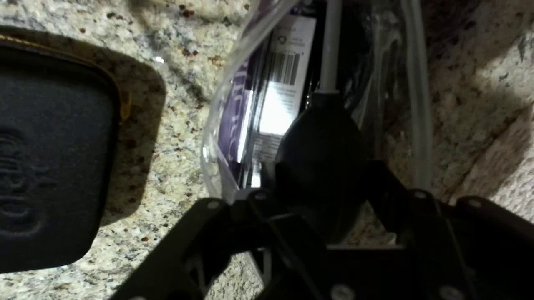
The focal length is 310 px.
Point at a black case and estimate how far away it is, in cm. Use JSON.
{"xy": [60, 95], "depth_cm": 16.2}
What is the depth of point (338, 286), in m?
0.070
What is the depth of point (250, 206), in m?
0.120
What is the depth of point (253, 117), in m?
0.194
